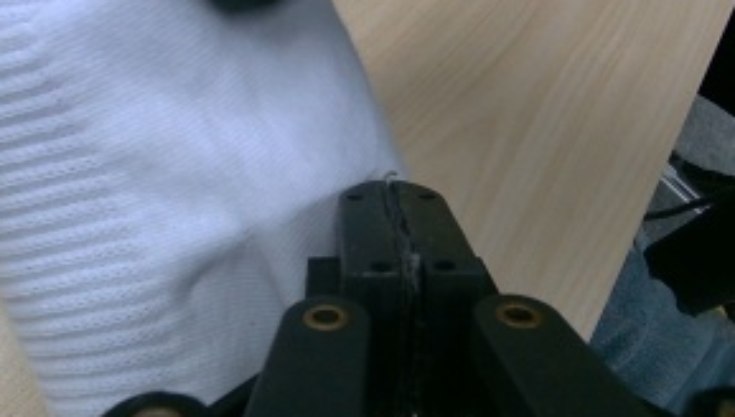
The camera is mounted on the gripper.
In this photo, of point (87, 146) and point (698, 171), the more distant one is point (698, 171).
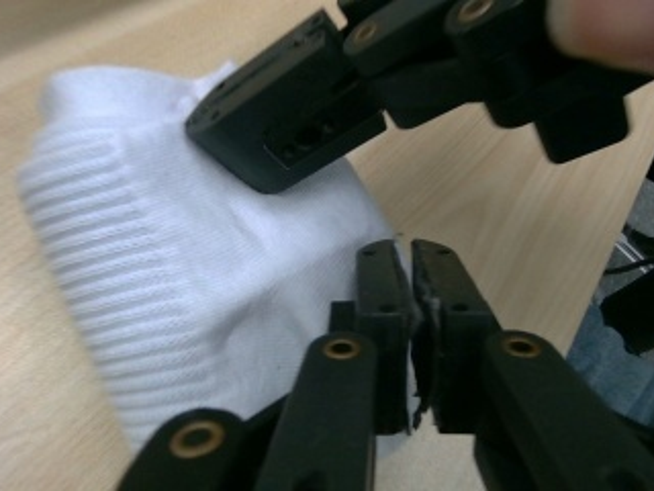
In this photo, of point (217, 66) and point (462, 66), the more distant one is point (217, 66).
